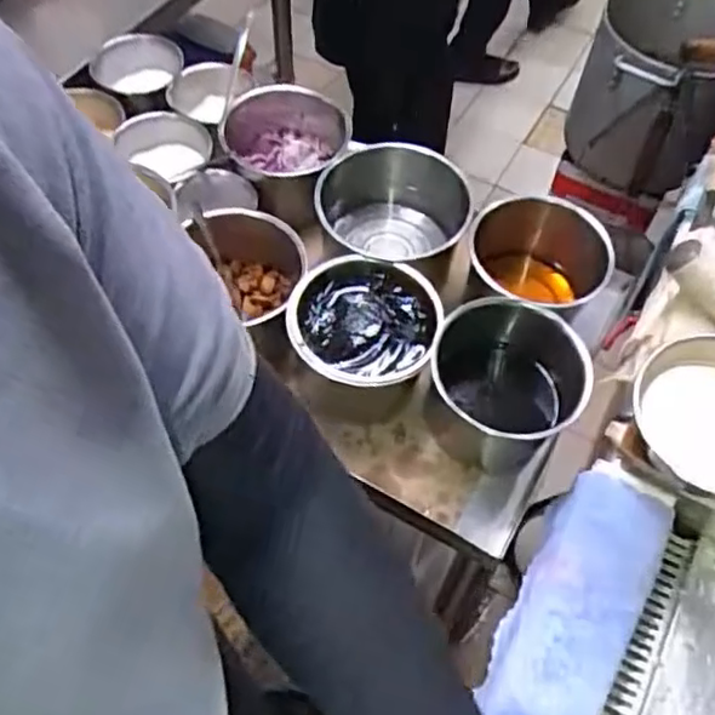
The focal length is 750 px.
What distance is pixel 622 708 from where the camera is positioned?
697 millimetres

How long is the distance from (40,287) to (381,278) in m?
0.603

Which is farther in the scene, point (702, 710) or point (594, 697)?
point (702, 710)

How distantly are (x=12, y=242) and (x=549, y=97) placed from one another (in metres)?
2.684

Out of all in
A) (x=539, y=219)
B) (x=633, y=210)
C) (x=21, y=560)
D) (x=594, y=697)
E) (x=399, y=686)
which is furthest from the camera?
(x=633, y=210)

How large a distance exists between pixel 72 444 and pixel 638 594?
1.965ft

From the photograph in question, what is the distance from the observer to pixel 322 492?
41.6cm

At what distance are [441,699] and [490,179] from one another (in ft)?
6.795

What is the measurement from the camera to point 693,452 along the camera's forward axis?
70.8 centimetres

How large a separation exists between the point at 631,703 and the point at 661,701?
29mm

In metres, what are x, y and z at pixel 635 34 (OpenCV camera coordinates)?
(0.581, -0.675, 1.570)

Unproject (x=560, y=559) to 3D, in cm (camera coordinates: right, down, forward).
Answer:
(19.0, 18.9, 70.4)

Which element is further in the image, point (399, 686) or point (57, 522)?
point (399, 686)

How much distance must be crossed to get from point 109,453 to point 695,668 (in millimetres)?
680

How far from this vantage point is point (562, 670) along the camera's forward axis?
25.50 inches

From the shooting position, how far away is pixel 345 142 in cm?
98.0

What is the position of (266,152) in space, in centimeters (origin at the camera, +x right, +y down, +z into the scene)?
(-12.0, -27.0, 98.7)

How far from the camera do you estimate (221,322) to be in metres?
0.326

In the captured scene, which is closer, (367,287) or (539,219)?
(367,287)

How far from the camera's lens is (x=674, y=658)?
72.5cm

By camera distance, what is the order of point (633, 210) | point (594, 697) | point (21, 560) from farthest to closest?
point (633, 210), point (594, 697), point (21, 560)

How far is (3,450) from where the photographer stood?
21.5 centimetres

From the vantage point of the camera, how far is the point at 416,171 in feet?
3.083
